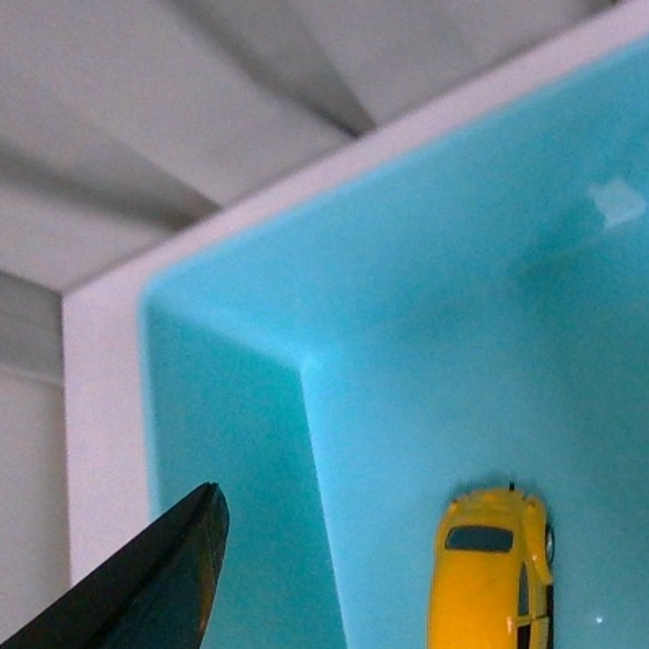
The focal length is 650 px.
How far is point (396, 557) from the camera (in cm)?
29.3
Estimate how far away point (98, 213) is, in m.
0.372
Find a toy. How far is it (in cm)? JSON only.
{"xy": [489, 609], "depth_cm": 23.2}
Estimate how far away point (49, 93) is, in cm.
27.0
